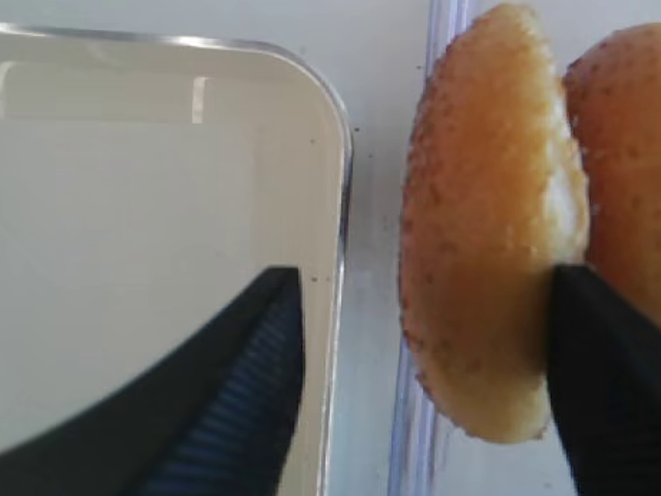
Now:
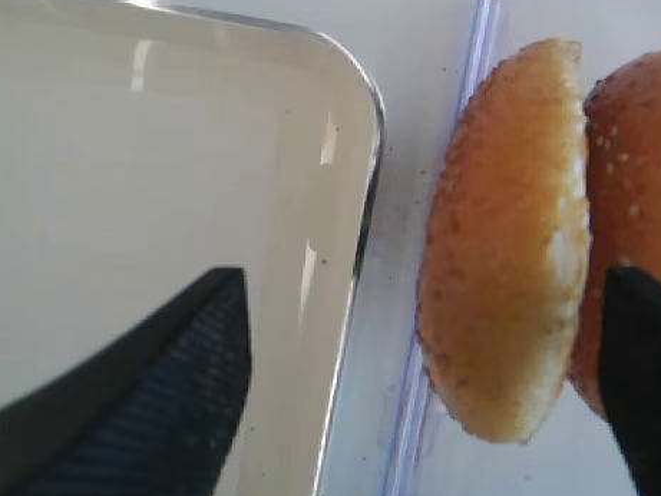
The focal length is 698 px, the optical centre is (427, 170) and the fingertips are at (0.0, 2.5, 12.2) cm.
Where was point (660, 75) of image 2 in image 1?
[622, 56]
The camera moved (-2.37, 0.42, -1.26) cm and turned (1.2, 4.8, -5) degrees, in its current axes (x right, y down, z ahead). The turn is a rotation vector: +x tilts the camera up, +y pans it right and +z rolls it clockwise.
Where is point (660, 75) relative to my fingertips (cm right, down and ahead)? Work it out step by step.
Match in image 1: (622, 56)
Lens distortion: small
With the camera's turn undone = (622, 56) rotated by (-1.2, -4.8, 5) degrees = (568, 88)
Disparity in x = 568 − 660 = -92 px
Pixels from centre = 568 − 427 = 141 px
Depth = (focal length × move right − pixels from centre × move ahead) / disparity = (698 × (-2.37) − 141 × (-1.26)) / (-92) = (-1654.26 − (-177.66)) / (-92) = -1476.6 / (-92) = 16.1 cm
Right of the camera = (x − centre x) × depth / focal length = (660 − 427) × 16.1 / 698 = 5.4 cm
Down from the camera = (y − centre y) × depth / focal length = (75 − 170) × 16.1 / 698 = -2.2 cm
Offset = (right, down, depth) − fingertips = (5.4, -2.2, 16.1) − (0.0, 2.5, 12.2) = (5.4, -4.7, 3.9) cm
If I closed now, would that point be between the fingertips? no
